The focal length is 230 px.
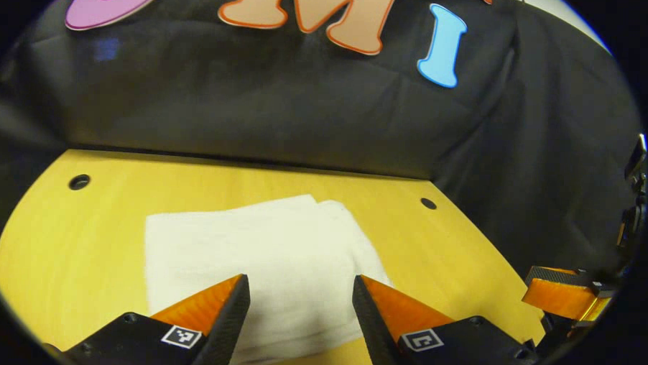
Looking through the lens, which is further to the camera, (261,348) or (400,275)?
(400,275)

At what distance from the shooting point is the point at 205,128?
0.361 meters

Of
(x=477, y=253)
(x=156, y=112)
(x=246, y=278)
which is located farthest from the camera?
(x=477, y=253)

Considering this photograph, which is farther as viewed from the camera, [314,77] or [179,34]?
[314,77]

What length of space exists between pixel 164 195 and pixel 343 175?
1.316 feet

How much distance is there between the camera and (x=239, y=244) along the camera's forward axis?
10.91 inches

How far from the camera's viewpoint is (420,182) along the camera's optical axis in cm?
65.6

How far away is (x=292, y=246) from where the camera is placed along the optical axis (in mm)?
298

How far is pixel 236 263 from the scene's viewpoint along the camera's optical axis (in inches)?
9.82

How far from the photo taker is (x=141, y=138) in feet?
1.056

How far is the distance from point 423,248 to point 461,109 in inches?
16.75

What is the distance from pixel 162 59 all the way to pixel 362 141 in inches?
17.02

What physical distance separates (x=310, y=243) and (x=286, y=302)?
0.356 feet

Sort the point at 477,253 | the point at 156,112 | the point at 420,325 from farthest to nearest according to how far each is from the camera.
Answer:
the point at 477,253, the point at 156,112, the point at 420,325

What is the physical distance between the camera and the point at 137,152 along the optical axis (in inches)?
14.88

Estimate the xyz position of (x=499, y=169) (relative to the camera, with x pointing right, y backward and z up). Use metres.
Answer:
(0.600, -0.613, 0.050)

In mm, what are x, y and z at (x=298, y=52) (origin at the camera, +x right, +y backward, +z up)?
(-38, -321, 243)

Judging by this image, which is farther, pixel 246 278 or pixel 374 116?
pixel 374 116

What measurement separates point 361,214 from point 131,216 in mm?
404

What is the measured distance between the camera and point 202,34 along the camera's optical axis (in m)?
0.242

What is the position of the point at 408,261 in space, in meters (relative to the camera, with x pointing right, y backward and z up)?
(0.143, -0.344, -0.148)

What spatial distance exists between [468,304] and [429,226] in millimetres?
225

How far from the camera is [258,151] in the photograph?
0.433m
